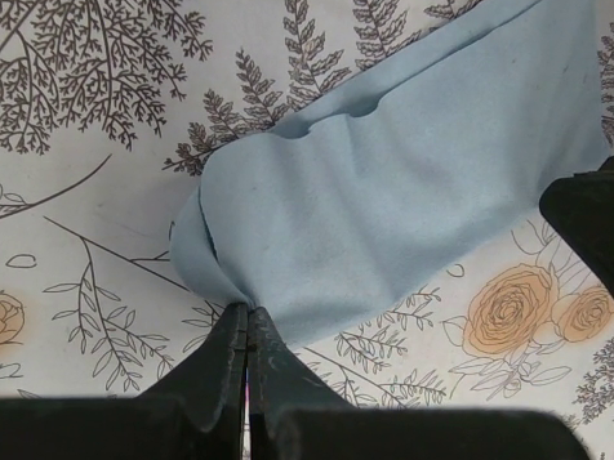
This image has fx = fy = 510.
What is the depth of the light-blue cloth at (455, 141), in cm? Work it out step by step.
Physical size ≈ 13.6 cm
Edge pixels: (196, 290), (598, 60)
Size in pixels = sqrt((598 - 196)^2 + (290 - 60)^2) = 463 px
Depth = focal length * physical size / size in pixels = 510 * 13.6 / 463 = 15.0 cm
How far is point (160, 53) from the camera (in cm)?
11.5
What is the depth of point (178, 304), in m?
0.145
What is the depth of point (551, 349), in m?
0.202
